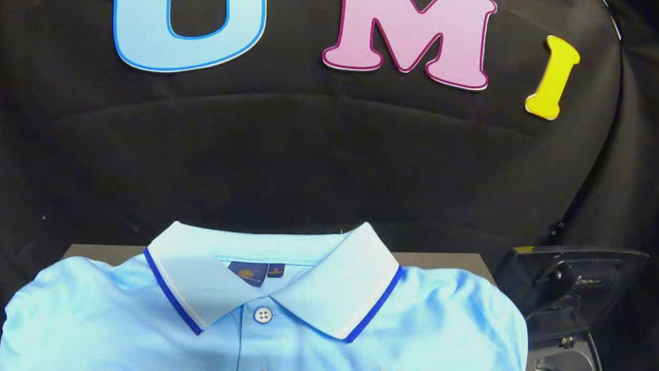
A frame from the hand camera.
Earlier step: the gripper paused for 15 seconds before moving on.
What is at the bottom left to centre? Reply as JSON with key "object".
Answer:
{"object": "polo shirt"}
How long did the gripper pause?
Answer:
15 seconds
Distance from camera to pixel <140, 181>: does it exceed 100 cm? Return a boolean.
Answer:
False
Which one is deeper in the image, the light blue polo shirt near <291, 349> or pixel <180, 214>?
Answer:
Pixel <180, 214>
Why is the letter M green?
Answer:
It isn't green; it's pink.
Which is at less depth: pixel <369, 62> or pixel <484, 237>?
Answer:
Pixel <369, 62>
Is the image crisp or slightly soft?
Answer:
Slightly soft
